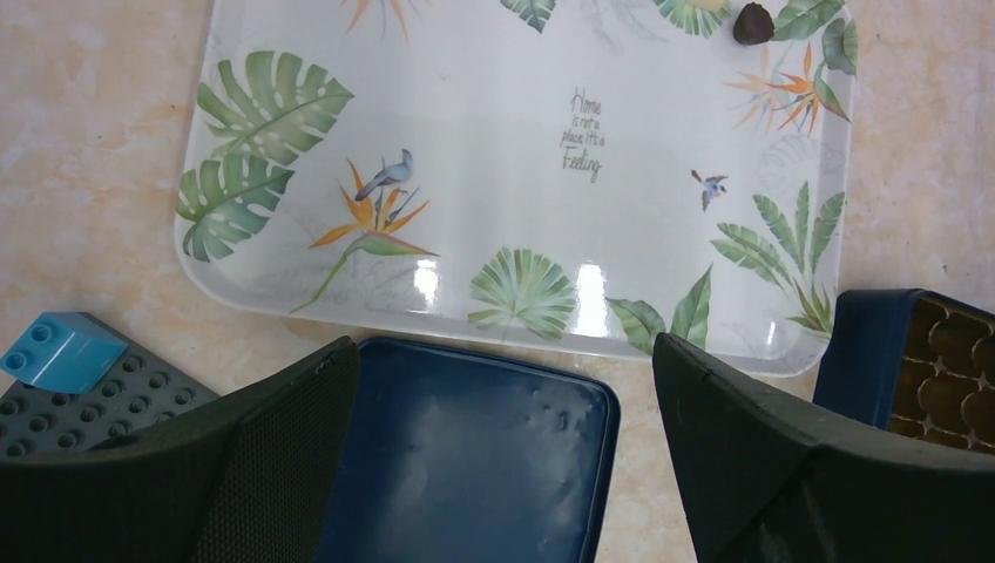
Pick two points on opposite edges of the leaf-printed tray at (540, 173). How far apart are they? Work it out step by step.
True size ≈ 46.1 cm
Edges: (191, 130), (843, 191)
Size in the image = √((843 - 191)² + (191 - 130)²) = 655 px
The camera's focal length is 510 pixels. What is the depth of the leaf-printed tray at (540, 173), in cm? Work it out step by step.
Depth = focal length · true size / size in the image = 510 · 46.1 / 655 = 35.9 cm
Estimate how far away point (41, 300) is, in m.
0.276
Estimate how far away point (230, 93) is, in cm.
29.8
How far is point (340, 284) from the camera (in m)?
0.310
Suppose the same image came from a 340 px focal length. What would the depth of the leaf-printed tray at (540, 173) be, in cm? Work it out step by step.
Depth = focal length · true size / size in the image = 340 · 46.1 / 655 = 23.9 cm
